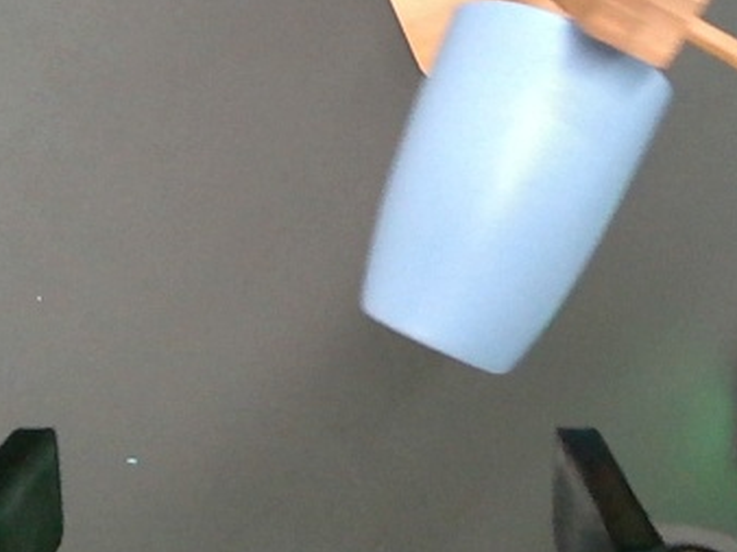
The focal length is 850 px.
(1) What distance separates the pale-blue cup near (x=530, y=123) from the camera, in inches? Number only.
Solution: 9.8
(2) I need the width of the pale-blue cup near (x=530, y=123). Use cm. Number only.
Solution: 7.0
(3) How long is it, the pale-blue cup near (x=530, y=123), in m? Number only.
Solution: 0.106
